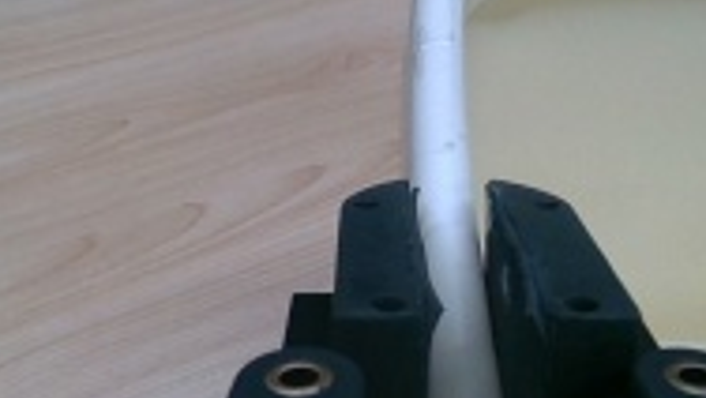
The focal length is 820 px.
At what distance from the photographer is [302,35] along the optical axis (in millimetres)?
388

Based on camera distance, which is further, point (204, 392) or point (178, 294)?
point (178, 294)

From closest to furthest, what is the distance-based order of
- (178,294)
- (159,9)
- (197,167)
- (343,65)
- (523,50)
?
(523,50)
(178,294)
(197,167)
(343,65)
(159,9)

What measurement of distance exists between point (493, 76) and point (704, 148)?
0.194 ft

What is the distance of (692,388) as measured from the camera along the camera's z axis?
6.8cm

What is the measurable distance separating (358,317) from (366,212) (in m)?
0.024

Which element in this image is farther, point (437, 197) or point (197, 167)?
point (197, 167)

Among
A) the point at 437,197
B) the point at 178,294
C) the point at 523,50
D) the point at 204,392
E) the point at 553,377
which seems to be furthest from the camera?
the point at 178,294

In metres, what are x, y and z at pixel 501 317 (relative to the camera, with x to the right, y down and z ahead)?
(0.017, 0.013, 0.091)

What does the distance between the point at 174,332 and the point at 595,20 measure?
174mm

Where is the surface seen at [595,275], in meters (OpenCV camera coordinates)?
(0.024, 0.008, 0.081)

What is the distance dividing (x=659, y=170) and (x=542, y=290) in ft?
0.452

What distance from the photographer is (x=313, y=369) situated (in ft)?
0.237

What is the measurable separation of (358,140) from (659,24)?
0.569ft

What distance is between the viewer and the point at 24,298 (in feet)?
0.955

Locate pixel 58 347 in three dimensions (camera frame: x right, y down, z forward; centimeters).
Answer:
(-9.9, 5.0, 27.7)

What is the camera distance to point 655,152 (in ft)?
0.652

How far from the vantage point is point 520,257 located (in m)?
0.086

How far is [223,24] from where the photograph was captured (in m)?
0.398

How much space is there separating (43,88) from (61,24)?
0.159 feet

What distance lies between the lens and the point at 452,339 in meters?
0.092

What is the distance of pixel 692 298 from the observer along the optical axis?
0.766 ft

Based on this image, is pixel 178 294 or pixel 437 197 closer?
pixel 437 197
